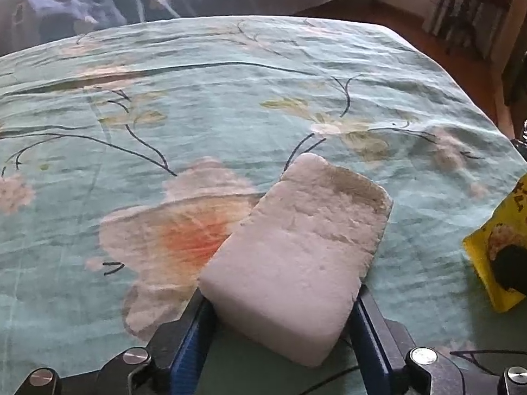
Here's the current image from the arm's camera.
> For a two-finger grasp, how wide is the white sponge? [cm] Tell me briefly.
I'd say 4.6 centimetres.
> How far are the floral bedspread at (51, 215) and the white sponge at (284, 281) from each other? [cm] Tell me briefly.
Best guess: 12.8 centimetres.
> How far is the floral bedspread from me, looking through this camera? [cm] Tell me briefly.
Its depth is about 14.6 centimetres.
